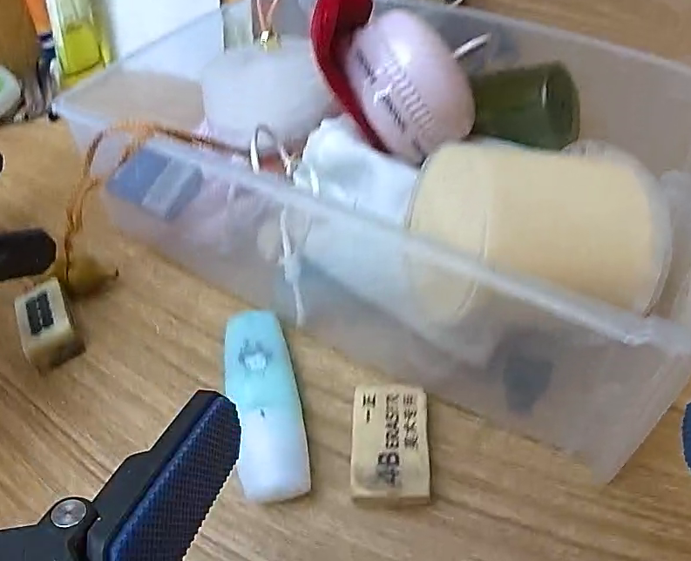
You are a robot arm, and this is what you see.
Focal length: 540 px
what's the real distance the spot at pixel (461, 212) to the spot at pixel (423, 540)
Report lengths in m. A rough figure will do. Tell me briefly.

About 0.10 metres.

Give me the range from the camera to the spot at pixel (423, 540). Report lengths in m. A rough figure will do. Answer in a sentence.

It's roughly 0.15 metres from the lens.

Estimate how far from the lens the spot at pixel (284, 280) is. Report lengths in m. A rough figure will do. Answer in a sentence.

It's 0.18 metres away.

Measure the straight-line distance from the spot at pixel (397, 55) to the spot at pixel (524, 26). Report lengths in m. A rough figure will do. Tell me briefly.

0.08 metres or so.

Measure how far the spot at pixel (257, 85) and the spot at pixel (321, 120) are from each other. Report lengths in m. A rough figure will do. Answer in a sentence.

I get 0.03 metres.

